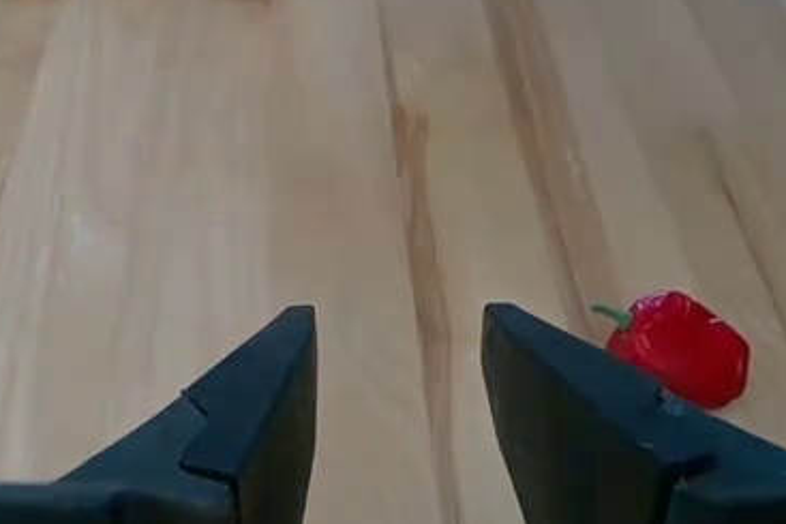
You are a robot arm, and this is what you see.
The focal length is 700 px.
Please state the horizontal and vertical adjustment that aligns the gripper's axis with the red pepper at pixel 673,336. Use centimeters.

8.5 centimeters to the right, 4.0 centimeters down.

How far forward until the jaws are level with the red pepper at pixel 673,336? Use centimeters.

7.6 centimeters.

